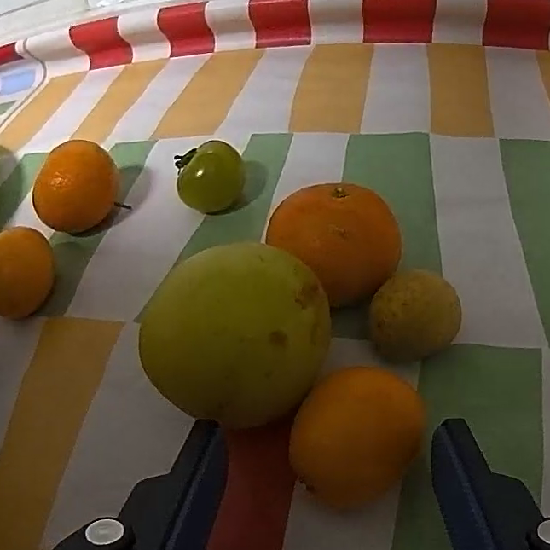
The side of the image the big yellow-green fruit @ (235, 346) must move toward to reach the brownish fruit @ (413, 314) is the right.
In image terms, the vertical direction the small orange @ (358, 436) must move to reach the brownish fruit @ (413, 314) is up.
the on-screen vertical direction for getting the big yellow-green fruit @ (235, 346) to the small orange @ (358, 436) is down
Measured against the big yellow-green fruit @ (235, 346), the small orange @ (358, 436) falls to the right in the image.
